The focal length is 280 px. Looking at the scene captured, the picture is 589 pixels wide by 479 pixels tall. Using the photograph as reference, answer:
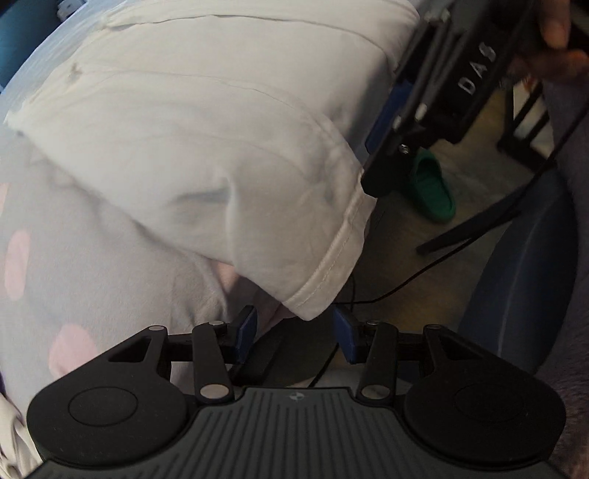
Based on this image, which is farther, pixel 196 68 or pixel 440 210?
pixel 440 210

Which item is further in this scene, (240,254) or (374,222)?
(374,222)

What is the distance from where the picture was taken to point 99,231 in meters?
0.145

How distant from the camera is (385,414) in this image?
0.047 m

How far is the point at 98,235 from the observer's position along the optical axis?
144 millimetres

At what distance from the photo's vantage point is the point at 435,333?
0.255ft

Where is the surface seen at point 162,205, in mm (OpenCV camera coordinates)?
(-69, -20, 129)

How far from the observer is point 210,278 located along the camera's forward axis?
0.467 feet

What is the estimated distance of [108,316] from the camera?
0.130 meters

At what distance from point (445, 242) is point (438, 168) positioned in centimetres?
17.8

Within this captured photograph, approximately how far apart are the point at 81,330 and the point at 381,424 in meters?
0.178

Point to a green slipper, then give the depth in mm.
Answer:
(430, 187), 569 mm

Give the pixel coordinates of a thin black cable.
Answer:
(401,283)

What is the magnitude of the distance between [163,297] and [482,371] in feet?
0.474

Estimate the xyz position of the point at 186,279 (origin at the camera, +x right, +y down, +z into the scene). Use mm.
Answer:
(-60, 19, 140)

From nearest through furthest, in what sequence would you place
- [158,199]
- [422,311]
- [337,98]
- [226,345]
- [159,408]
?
1. [159,408]
2. [226,345]
3. [158,199]
4. [337,98]
5. [422,311]

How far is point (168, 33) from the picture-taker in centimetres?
21.4

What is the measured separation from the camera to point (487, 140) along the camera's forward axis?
2.043 feet

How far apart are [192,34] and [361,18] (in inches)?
6.54
